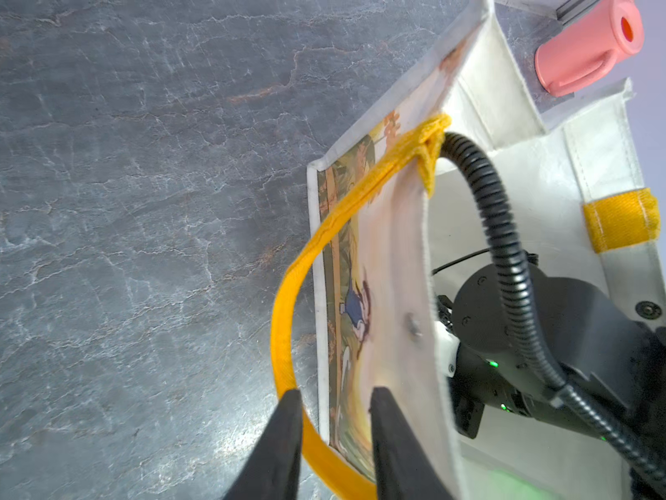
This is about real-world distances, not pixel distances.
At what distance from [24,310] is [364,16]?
49.1cm

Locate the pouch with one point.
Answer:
[395,259]

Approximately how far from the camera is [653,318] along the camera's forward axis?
0.666 ft

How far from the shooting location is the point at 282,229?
0.32m

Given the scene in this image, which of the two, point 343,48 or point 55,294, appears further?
point 343,48

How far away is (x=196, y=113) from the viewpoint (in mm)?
296

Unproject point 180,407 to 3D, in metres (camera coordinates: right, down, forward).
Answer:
(-0.150, 0.144, 0.274)

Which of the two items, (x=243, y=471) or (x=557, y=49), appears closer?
(x=243, y=471)

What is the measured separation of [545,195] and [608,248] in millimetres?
57

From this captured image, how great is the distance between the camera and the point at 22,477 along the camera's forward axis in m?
0.23

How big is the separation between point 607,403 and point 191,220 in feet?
1.08

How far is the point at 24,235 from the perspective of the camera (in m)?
0.24

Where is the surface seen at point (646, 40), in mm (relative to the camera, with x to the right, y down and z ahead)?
(578, -362, 517)

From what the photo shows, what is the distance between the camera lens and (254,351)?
0.30 m

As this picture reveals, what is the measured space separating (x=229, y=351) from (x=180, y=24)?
331 mm

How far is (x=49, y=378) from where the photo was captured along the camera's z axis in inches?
9.33

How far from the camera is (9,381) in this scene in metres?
0.23
